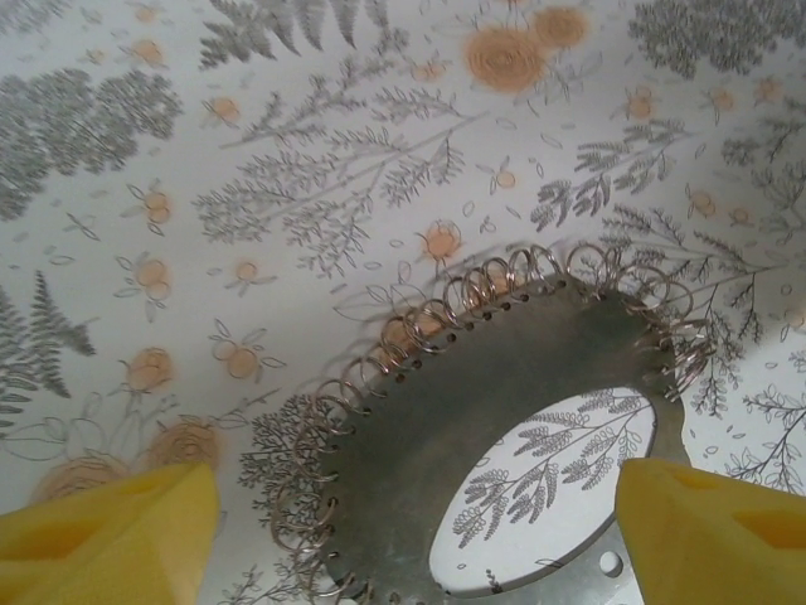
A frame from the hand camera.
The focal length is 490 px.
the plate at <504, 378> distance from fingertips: 12.2 centimeters
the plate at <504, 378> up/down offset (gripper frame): down: 4.9 centimeters
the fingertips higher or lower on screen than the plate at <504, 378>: lower
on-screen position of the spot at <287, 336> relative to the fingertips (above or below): above
